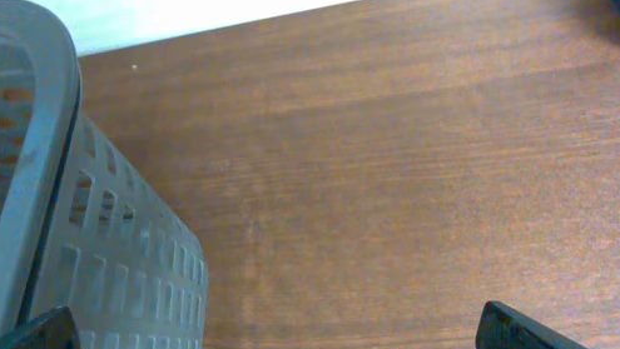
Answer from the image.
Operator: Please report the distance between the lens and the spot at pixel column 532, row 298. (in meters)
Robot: 0.356
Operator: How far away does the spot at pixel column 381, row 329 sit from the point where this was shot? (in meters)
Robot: 0.365
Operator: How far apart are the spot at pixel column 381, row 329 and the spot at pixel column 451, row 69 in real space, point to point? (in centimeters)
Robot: 28.8
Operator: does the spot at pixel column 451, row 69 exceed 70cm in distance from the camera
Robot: No.
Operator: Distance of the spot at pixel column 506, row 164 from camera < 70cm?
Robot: Yes.
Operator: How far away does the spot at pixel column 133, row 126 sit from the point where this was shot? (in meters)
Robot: 0.512
